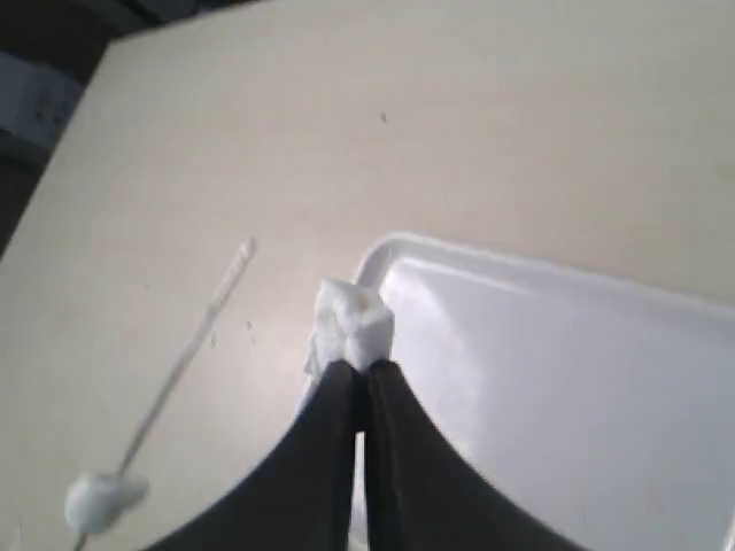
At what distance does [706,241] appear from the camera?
0.284m

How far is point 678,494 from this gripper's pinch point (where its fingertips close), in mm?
205

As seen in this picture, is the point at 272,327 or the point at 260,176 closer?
the point at 272,327

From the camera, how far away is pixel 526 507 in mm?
287

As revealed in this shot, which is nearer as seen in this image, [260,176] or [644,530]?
[644,530]

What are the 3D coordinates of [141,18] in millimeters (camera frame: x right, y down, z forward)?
(-396, -410, 1010)

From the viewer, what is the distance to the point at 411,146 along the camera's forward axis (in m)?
0.433

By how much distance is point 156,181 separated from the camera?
660 mm

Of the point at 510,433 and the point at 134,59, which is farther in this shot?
the point at 134,59

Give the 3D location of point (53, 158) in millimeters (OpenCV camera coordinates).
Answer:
(-493, -145, 901)

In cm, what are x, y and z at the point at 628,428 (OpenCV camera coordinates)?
(12.5, 8.5, 27.2)

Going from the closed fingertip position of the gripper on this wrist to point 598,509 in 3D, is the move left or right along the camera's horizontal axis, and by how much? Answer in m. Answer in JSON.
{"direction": "right", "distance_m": 0.110}

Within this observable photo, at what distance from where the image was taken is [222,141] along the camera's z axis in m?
0.605

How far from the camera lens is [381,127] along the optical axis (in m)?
0.462

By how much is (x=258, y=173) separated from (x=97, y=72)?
55.0cm

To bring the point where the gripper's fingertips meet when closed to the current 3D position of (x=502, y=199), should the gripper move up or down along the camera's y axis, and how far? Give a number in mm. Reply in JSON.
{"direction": "up", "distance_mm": 65}

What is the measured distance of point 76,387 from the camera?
0.595 meters

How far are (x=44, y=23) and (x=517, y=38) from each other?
5.475 feet

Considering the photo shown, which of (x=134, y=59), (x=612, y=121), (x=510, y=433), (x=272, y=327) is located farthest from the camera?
(x=134, y=59)

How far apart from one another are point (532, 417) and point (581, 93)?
20.3 cm

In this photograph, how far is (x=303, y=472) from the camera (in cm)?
7.5

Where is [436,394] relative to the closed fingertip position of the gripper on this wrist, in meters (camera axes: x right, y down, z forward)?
(0.043, 0.054, 0.218)

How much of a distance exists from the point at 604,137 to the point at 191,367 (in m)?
0.371

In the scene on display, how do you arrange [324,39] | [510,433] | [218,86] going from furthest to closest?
1. [218,86]
2. [324,39]
3. [510,433]

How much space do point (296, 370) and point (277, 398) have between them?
2.6cm

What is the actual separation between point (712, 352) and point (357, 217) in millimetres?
252

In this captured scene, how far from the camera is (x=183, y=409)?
18.76 inches
